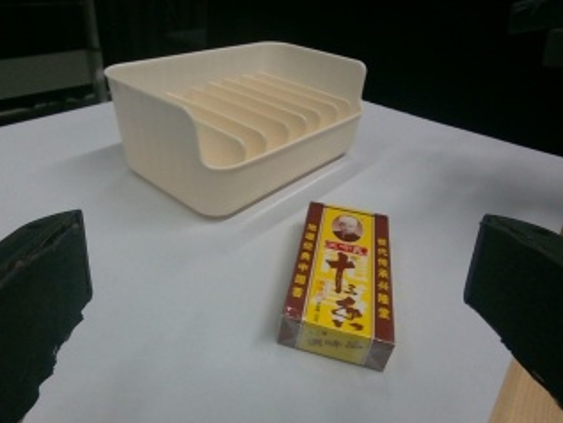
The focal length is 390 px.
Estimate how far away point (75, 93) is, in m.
2.00
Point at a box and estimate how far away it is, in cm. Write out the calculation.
Pixel: (336, 315)
Opposite edges: (294, 270), (391, 295)
Apparent size = √((391 − 294)² + (295 − 270)²) = 100 px
Real size ≈ 5.6 cm
Depth = focal length × real size ÷ apparent size = 390 × 5.6 ÷ 100 = 21.8 cm
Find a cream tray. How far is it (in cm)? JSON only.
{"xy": [265, 118], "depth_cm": 32.8}
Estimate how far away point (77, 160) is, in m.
0.37
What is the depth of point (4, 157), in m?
0.37
